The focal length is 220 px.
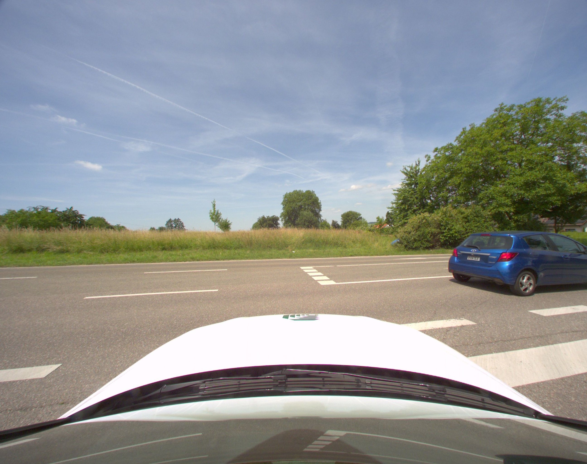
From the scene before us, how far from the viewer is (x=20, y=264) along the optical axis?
1004cm

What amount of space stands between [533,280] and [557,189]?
15.4 m

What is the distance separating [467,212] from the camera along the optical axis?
16.3m

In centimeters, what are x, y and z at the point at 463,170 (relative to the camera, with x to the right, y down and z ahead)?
(1313, -465, 1734)

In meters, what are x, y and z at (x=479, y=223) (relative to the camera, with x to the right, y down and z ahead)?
(13.50, -0.51, 16.32)

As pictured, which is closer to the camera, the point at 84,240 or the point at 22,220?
the point at 84,240

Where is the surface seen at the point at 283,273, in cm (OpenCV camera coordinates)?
(-50, 148, 779)

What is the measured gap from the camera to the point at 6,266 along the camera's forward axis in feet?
32.3

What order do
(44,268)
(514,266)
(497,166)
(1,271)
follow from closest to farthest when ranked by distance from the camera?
(514,266) < (1,271) < (44,268) < (497,166)

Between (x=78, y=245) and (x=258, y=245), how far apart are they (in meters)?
9.84

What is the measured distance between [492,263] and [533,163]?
17.5m

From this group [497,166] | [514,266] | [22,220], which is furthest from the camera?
[22,220]

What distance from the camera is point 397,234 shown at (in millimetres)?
15637

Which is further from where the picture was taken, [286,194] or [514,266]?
[286,194]

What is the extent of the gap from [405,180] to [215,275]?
25.2 m

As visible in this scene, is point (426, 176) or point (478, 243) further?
point (426, 176)

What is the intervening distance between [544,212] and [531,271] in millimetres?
19575

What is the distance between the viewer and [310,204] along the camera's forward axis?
73557 millimetres

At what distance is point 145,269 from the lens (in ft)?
28.9

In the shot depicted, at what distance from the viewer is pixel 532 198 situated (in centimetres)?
1737

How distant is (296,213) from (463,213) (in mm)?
59068

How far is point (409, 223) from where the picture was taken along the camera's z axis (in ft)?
51.9

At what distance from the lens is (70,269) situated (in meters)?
9.10
